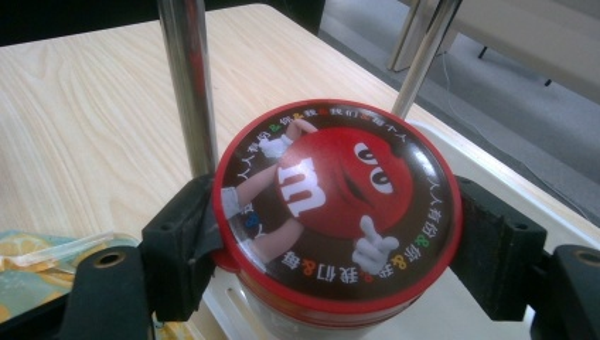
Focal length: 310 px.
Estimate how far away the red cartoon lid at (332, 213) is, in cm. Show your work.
Real span: about 6.2 cm
Endpoints: (215, 213), (460, 213)
Apparent span = 460 - 215 = 245 px
Depth = focal length * real span / apparent span = 310 * 6.2 / 245 = 7.8 cm
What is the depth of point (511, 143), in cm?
152.1
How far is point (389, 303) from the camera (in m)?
0.066
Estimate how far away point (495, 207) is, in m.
0.074
